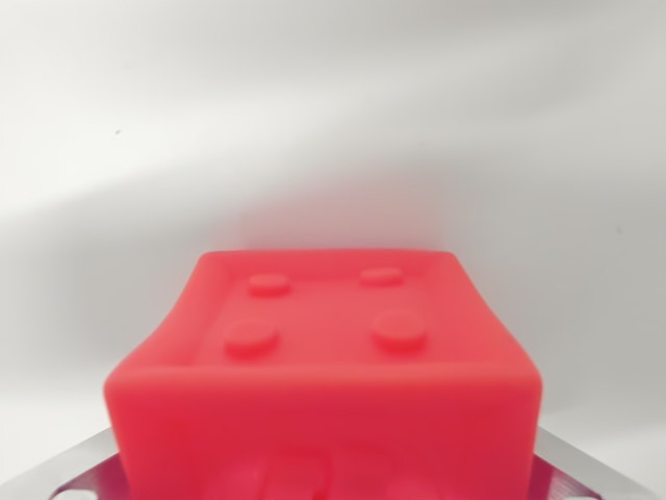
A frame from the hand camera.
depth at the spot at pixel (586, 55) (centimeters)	10.6
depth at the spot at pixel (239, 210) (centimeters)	11.7
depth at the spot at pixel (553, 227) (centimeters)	11.7
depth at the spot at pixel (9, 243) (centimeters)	12.0
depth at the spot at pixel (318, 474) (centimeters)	7.1
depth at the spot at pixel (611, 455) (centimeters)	13.4
